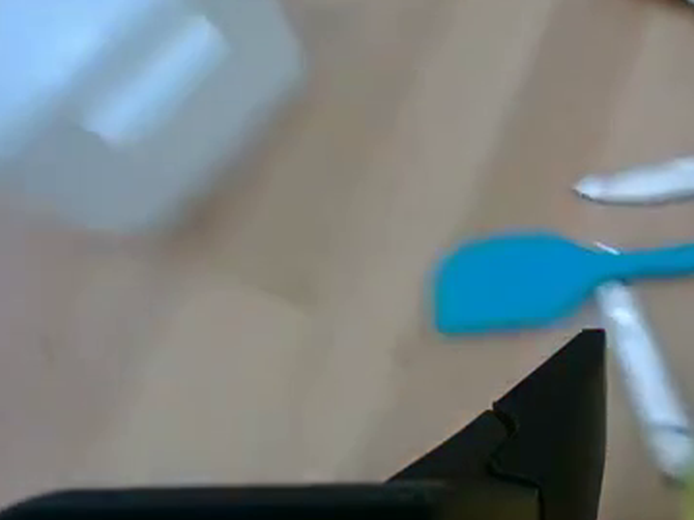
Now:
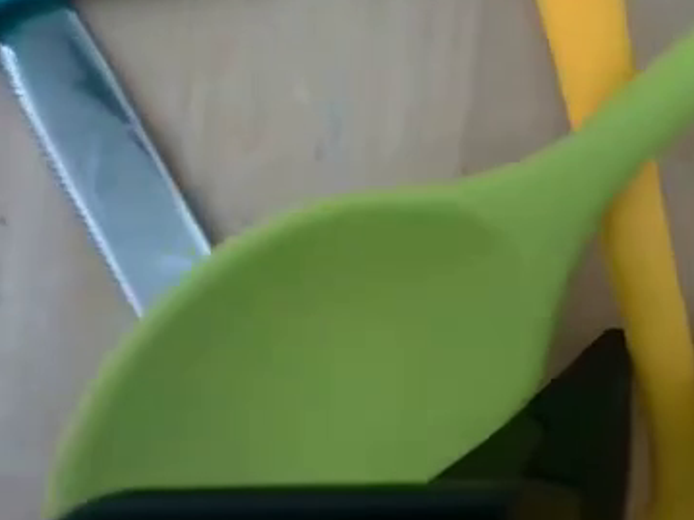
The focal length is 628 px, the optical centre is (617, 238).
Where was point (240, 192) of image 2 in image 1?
[682, 356]
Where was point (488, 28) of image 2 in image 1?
out of view
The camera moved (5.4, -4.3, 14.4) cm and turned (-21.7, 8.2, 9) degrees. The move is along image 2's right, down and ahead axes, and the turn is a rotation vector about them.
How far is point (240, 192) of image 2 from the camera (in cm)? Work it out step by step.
Same point in image 1: (682, 356)
Lens distortion: small
Corrected for the turn = (682, 356) rotated by (21.7, -8.2, -9) degrees = (590, 111)
Shift in x = 590 − 240 = 350 px
Pixels from centre = 590 − 617 = -27 px
Depth = (focal length × move right − pixels from centre × move ahead) / shift = (628 × 5.4 − (-27) × 14.4) / 350 = (3391.2 − (-388.8)) / 350 = 3780 / 350 = 10.8 cm
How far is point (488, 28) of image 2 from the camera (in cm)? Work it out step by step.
Same point in image 1: out of view, so can't triangulate
Depth ≈ 11.2 cm
